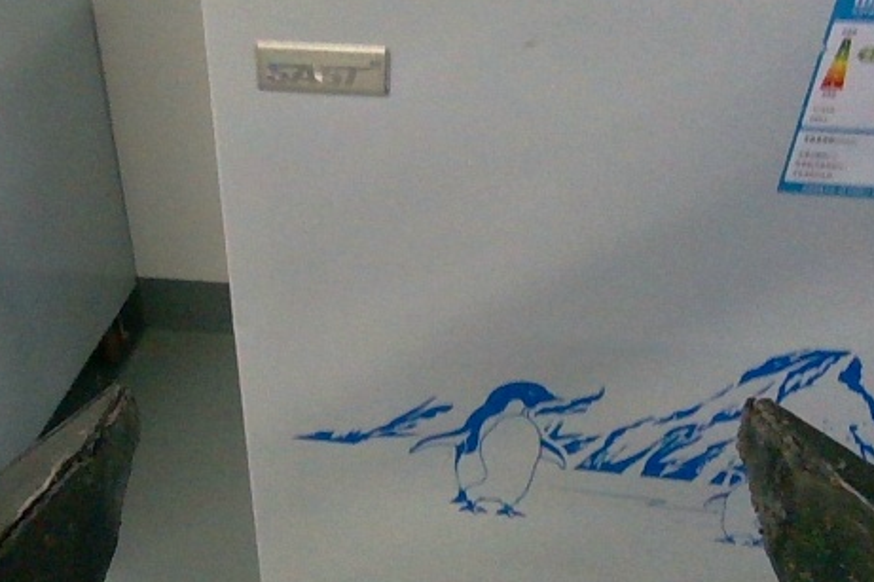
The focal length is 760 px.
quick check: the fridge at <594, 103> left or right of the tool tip Right.
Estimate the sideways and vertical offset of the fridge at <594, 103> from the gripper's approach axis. Right 4.2 inches, down 2.1 inches.
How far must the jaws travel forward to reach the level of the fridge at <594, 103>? 11.8 inches.
